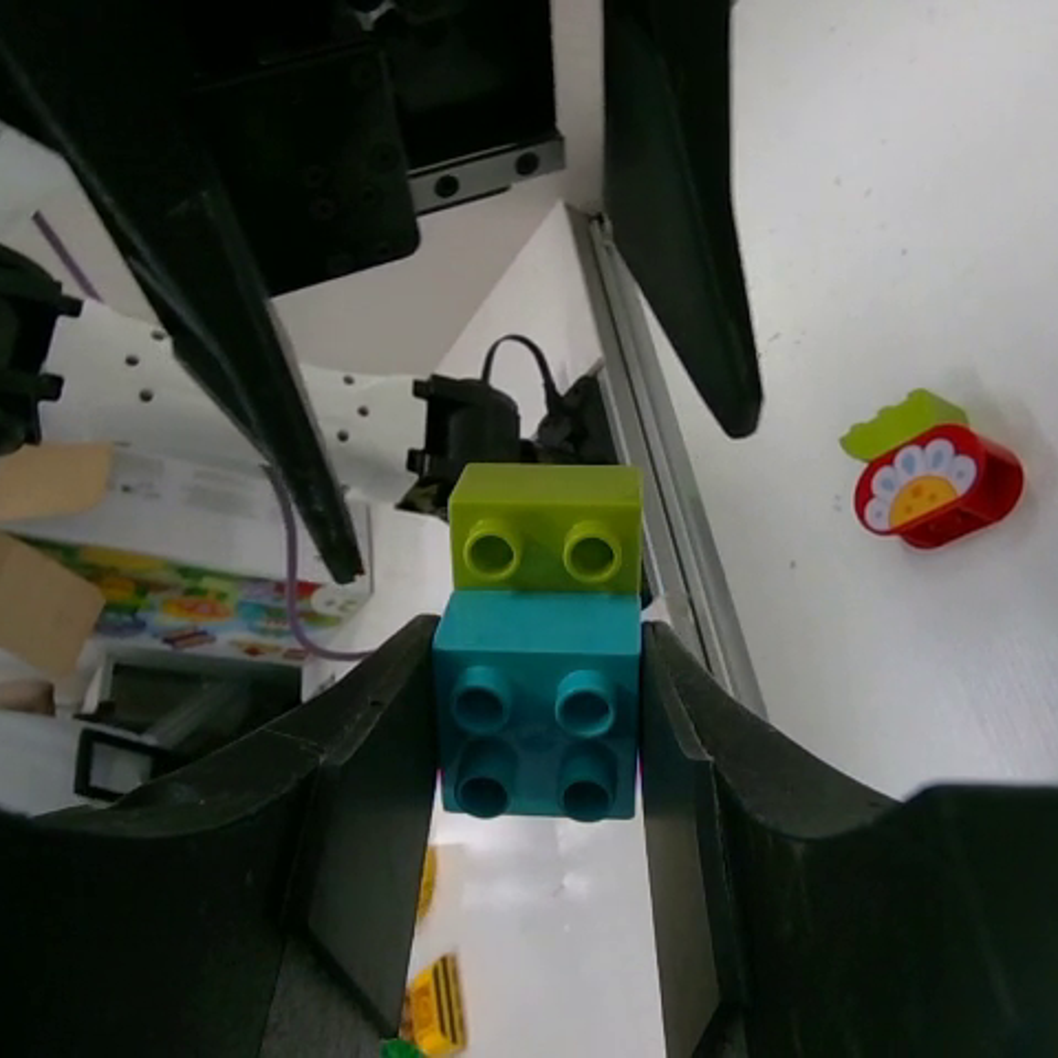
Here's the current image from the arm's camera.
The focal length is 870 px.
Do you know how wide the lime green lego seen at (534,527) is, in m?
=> 0.031 m
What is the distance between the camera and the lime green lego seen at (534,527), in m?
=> 0.138 m
